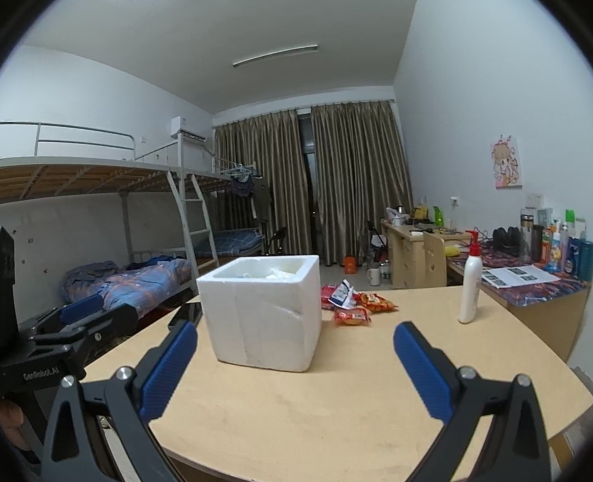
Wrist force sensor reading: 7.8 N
Is the point at <180, 92> nearer the camera than the point at <128, 249> is? True or false?
Answer:
False.
What depth does the camera see the white pump bottle seen at <470, 286> at?
Answer:
About 0.39 m.
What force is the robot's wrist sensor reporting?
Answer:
7.8 newtons
Which is closer to the camera if you compare the point at <455, 341> and the point at <206, 130>?
Answer:
The point at <455, 341>.
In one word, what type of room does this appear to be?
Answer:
Dormitory
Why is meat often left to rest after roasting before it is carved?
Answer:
Resting helps the meat hold on to its juices when it is cut.
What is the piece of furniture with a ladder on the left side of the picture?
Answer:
It is a metal-framed bunk bed.
Depth reading at the point at <116, 254>?
Answer:
About 2.10 m.
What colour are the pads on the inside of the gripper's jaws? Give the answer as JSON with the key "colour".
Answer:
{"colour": "blue"}
